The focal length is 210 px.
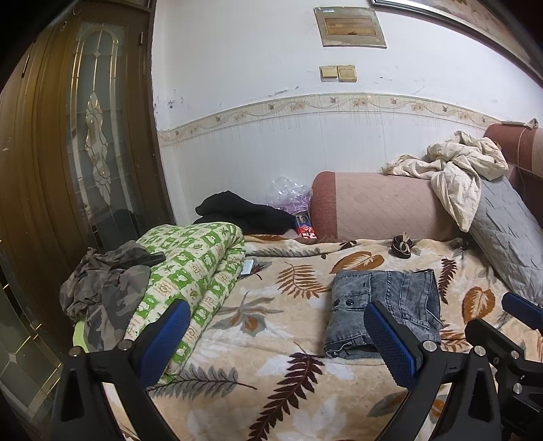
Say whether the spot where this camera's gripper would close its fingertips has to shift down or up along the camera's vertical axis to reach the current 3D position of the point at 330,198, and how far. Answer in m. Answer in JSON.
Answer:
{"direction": "up", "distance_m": 0.181}

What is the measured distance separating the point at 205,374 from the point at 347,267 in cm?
44.7

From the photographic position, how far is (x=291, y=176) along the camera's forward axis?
0.99 m

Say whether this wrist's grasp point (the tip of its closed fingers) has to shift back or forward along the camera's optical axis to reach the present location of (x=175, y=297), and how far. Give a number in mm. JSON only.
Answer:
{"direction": "forward", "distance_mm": 188}

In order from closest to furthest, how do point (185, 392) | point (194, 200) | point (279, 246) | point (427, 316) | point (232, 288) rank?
point (185, 392)
point (427, 316)
point (232, 288)
point (279, 246)
point (194, 200)

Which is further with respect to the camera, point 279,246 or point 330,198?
point 330,198

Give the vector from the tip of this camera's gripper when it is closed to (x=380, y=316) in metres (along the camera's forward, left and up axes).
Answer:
(-0.041, -0.053, -0.004)

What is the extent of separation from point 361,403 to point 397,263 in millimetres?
433

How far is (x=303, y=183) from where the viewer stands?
985 millimetres

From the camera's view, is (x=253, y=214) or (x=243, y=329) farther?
(x=253, y=214)

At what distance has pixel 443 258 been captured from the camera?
494mm

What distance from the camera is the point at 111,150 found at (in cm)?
71.4

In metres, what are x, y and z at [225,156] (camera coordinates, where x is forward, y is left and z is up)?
(1.029, 0.261, 0.437)

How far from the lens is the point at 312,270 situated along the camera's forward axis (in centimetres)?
57.1

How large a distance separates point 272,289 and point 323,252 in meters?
0.23

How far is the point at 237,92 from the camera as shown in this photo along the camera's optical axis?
86.2 cm

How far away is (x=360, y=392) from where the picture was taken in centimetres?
23.3

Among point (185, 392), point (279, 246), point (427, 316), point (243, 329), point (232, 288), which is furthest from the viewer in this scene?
point (279, 246)

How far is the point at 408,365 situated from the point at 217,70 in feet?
4.19

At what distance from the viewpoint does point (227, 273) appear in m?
0.52

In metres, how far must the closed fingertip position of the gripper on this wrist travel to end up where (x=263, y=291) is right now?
0.38

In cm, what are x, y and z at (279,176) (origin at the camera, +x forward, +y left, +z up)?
(100.3, -2.4, 30.9)

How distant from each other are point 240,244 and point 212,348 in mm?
322

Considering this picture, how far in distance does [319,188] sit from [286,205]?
0.474 ft

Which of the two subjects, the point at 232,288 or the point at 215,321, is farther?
the point at 232,288

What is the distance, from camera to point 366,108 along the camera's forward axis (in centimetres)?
74.8

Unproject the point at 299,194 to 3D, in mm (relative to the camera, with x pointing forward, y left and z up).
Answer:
(812, -97, 175)
